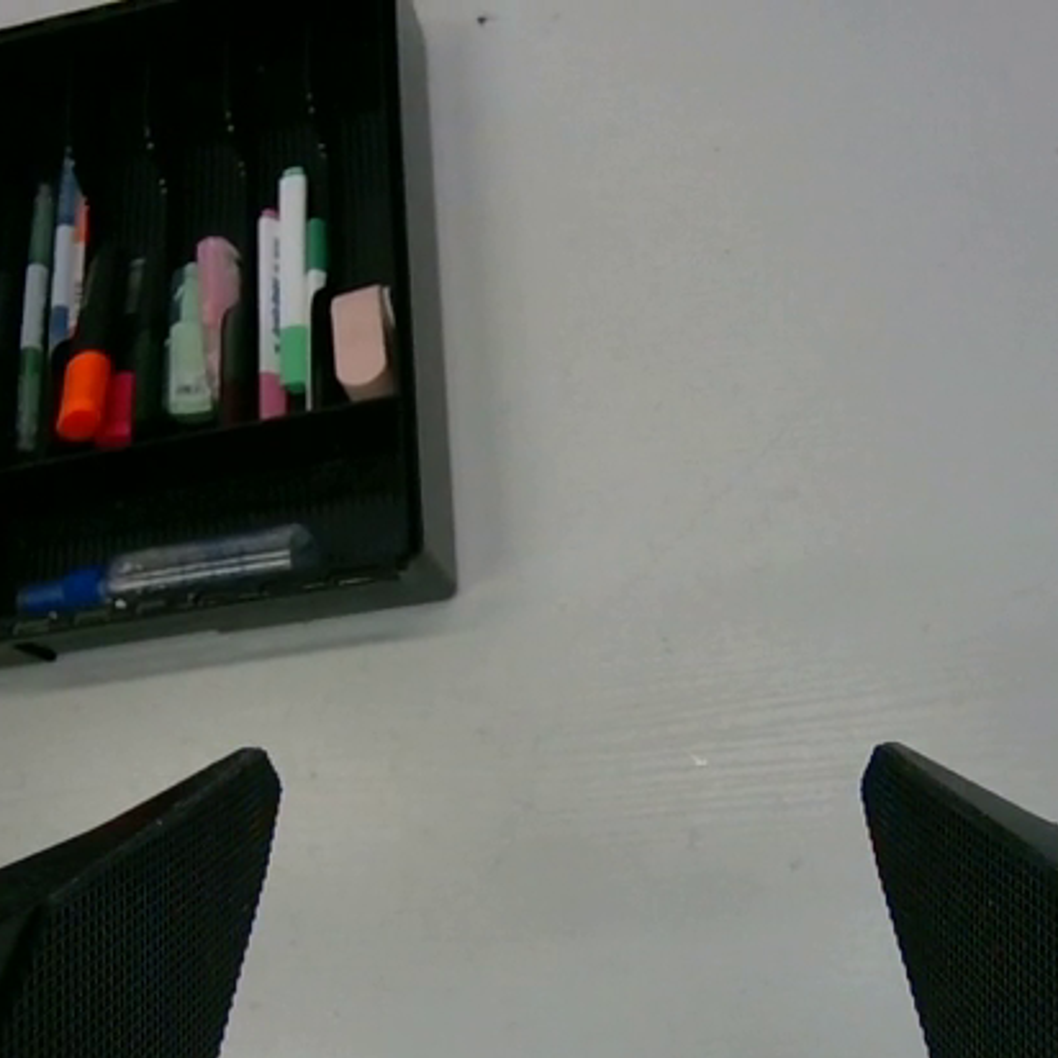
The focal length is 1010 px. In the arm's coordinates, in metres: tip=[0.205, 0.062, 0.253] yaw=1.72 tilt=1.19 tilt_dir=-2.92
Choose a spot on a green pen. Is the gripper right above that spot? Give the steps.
Green pen: pixel (29, 391)
Where the gripper would land: (690, 875)
Offset right in the image ≈ -0.307 m
Offset up in the image ≈ 0.228 m
Image right, in the arm's axes = (cos(yaw), sin(yaw)) = (cos(1.72), sin(1.72)) = (-0.149, 0.989)
Image up, in the arm's axes = (-sin(yaw), cos(yaw)) = (-0.989, -0.149)
Move = offset right · image right + offset up · image up = -0.307 · (-0.149, 0.989) + 0.228 · (-0.989, -0.149) = (-0.180, -0.338) m
Goal = tip + move = (0.205, 0.062) + (-0.180, -0.338) = (0.025, -0.276) m
Distance to move = √((-0.180)² + (-0.338)²) = 0.383 m
Lined up (within 0.02 m)? 0.383 ≥ 0.02, so no
